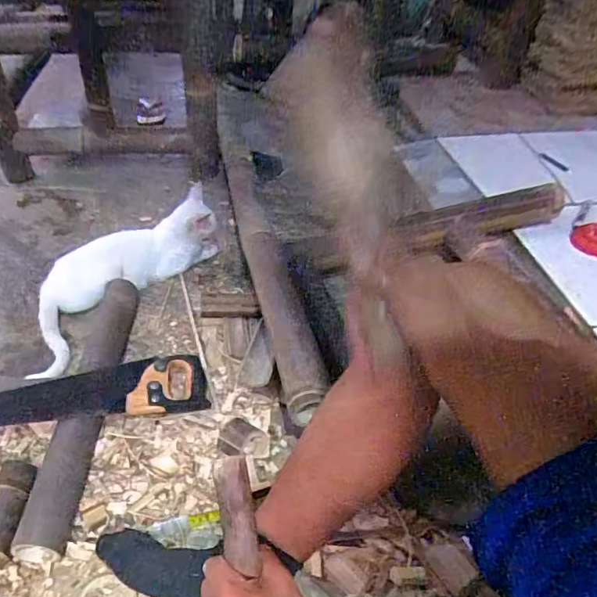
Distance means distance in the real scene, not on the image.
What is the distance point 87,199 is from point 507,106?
3.545ft

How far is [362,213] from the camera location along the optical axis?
1394 mm

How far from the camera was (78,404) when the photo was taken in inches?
27.21

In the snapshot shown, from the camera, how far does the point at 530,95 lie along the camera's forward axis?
139.0 centimetres

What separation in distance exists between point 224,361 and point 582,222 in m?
0.824

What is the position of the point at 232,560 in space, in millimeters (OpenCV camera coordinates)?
(-60, 238, 407)

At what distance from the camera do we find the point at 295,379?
0.680 meters

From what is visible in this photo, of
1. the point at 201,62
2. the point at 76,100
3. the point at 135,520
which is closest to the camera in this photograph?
the point at 135,520

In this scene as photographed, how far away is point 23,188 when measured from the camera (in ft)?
3.932

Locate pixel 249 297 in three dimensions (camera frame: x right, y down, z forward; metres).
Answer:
(-0.104, 0.004, 0.974)

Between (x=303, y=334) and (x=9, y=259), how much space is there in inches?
28.81

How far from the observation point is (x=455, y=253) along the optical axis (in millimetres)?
1065

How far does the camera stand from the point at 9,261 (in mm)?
1019

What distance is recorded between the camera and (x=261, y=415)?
783mm

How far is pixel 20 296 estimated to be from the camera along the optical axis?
951 millimetres

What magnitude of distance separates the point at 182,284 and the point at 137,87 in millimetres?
569

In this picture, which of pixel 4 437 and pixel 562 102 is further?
pixel 562 102

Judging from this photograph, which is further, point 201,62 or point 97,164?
point 97,164

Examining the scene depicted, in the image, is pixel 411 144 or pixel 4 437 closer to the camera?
pixel 4 437

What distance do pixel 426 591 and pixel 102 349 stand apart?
0.638 m

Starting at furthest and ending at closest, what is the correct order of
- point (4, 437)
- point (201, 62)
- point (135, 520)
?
point (201, 62) > point (4, 437) > point (135, 520)

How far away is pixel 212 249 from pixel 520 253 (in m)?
0.621

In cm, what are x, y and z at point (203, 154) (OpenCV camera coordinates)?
(-27.6, -38.9, 141.5)
